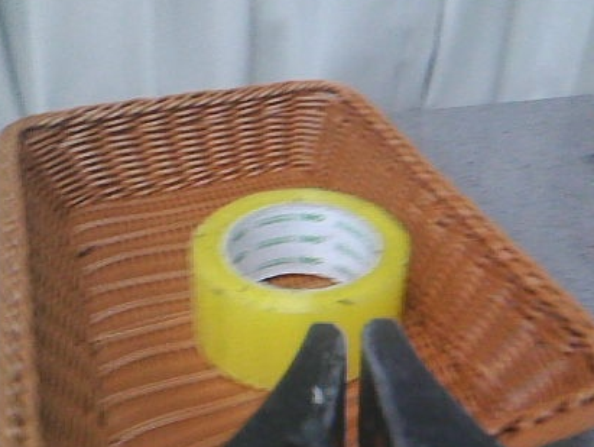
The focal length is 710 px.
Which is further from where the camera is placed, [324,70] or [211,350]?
[324,70]

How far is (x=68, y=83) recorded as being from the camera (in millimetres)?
568

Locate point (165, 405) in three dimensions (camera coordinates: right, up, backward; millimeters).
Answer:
(-61, -84, -341)

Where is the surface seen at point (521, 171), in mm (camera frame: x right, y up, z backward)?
(181, 42, -564)

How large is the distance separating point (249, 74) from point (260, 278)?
0.860ft

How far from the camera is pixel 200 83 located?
59.6 centimetres

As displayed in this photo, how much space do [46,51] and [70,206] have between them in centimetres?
14.8

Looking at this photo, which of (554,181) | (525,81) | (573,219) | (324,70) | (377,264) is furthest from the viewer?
(525,81)

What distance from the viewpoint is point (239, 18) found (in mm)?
575

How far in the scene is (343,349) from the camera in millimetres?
103

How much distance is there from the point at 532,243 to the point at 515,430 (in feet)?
0.776

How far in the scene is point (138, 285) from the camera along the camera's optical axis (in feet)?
1.358

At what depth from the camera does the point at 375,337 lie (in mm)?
105

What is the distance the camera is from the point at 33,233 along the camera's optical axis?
1.231 ft

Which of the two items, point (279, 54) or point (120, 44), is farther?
point (279, 54)

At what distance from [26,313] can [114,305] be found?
9.4cm

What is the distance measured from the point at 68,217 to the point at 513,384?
0.938ft

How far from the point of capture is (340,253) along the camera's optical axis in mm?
395

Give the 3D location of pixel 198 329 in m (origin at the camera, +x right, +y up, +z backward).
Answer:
(-0.049, -0.052, -0.361)

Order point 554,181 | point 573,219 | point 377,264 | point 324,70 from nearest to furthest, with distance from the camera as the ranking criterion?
point 377,264 → point 573,219 → point 554,181 → point 324,70

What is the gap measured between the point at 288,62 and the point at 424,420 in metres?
0.559

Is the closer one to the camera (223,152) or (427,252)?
(427,252)

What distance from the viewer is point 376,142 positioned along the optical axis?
1.540 ft
